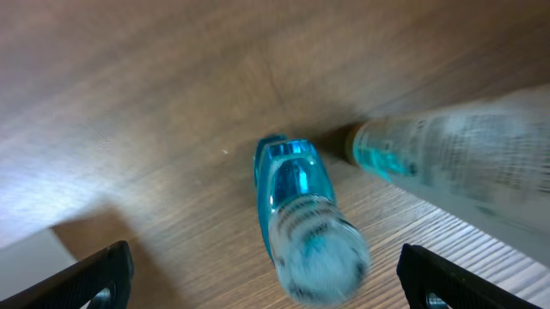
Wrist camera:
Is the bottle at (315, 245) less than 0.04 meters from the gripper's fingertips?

Yes

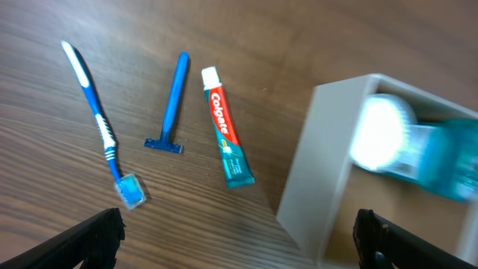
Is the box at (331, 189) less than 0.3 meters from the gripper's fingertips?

Yes

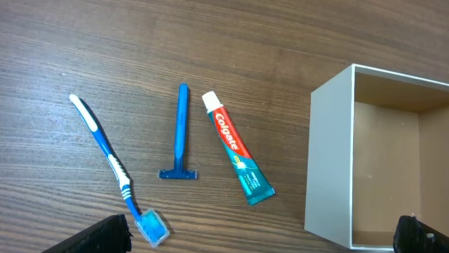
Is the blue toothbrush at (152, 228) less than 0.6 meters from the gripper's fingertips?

Yes

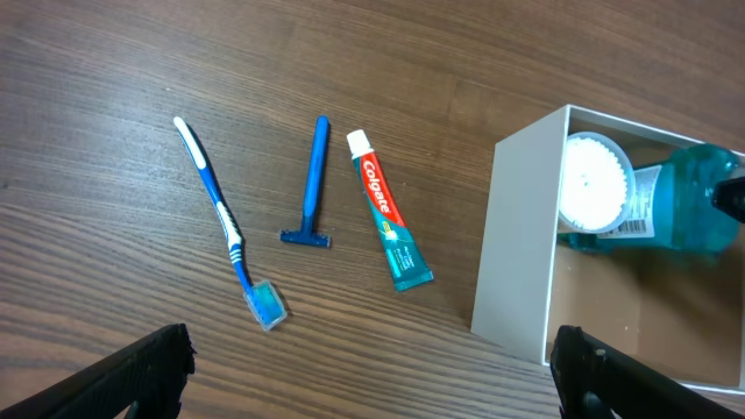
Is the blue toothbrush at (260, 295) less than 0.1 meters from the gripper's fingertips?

No

